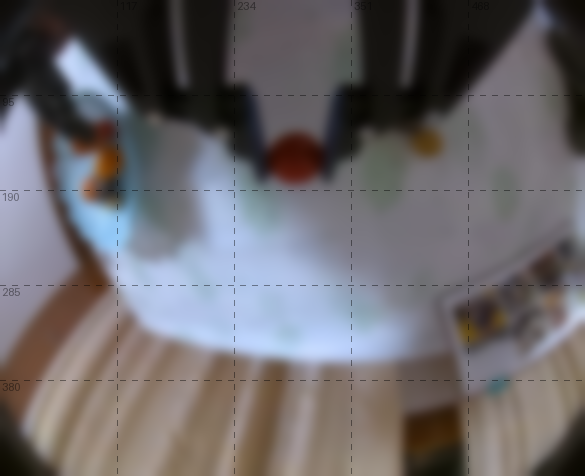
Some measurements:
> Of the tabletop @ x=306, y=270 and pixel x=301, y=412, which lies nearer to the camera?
the tabletop @ x=306, y=270
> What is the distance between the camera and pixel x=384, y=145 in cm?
17.4 centimeters
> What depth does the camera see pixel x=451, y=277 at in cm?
22.7 centimeters
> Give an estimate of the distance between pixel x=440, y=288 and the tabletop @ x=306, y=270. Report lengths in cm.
17.5 centimeters
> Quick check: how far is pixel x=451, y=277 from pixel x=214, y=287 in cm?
31.7 centimeters
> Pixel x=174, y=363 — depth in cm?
59.3 centimeters
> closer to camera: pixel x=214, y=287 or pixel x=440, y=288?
pixel x=440, y=288
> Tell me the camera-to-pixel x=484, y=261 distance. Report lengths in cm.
20.8 centimeters
